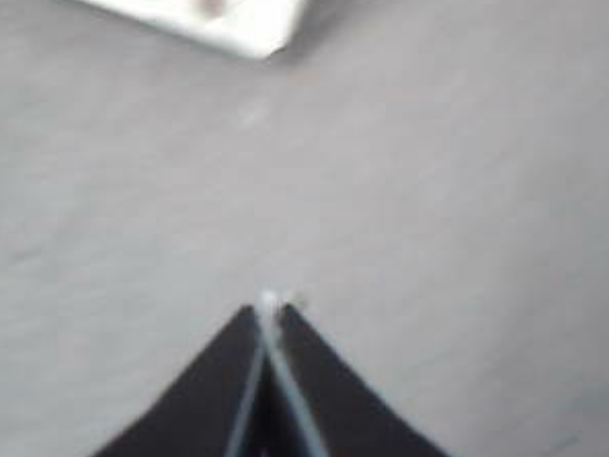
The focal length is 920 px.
What's the camera's distance to the surface at (296, 238)?
(A) 440 mm
(B) 625 mm
A
Tell me how far into the scene the surface at (214, 208) sits, measured from the camera.
(A) 285 mm
(B) 442 mm
B
Order the surface at (236, 453) and the surface at (376, 273) by distance to the camera: which is closest?
(A) the surface at (376, 273)
(B) the surface at (236, 453)
B
Determine whether the surface at (433, 21) is positioned at a distance of less than 700 mm from the camera.
(A) Yes
(B) No
A
Check if the surface at (341, 421) is closer to camera than the surface at (603, 72).
(A) Yes
(B) No
A
